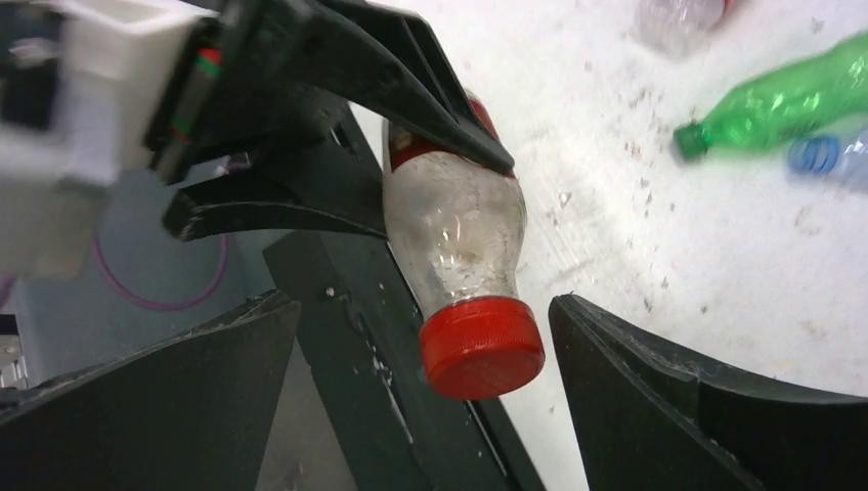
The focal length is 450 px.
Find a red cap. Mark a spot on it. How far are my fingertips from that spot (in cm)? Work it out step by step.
Where the fingertips would meet: pixel (421, 299), depth ~ 14.9 cm
Red cap: pixel (481, 348), depth ~ 13.2 cm
Forward = object depth - fingertip depth = 13.2 - 14.9 = -1.7 cm
Right of the fingertips ~ 1.8 cm
Down from the fingertips ~ 1.3 cm
Total distance = sqrt(forward**2 + right**2 + down**2) = sqrt((-1.7)**2 + 1.8**2 + 1.3**2) = 2.8 cm
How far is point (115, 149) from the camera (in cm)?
9.7
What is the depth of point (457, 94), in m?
0.20
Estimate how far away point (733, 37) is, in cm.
41.5
